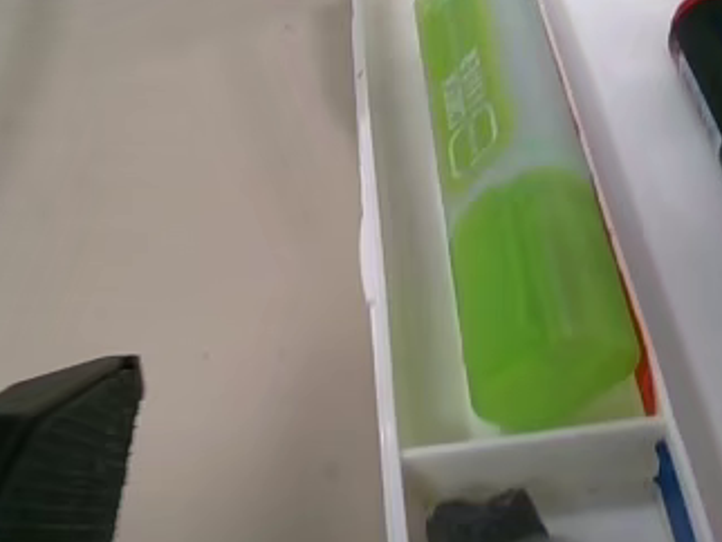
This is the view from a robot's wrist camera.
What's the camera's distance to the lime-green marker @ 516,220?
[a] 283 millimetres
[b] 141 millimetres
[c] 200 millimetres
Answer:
b
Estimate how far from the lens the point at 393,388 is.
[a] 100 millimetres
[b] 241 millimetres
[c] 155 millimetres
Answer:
c
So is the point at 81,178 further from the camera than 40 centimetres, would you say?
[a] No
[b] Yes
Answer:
a
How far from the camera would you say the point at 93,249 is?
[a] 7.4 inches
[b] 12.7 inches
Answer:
a
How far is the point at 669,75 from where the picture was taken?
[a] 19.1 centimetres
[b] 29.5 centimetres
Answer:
a
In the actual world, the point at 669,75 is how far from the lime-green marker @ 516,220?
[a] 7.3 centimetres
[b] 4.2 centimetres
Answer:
a
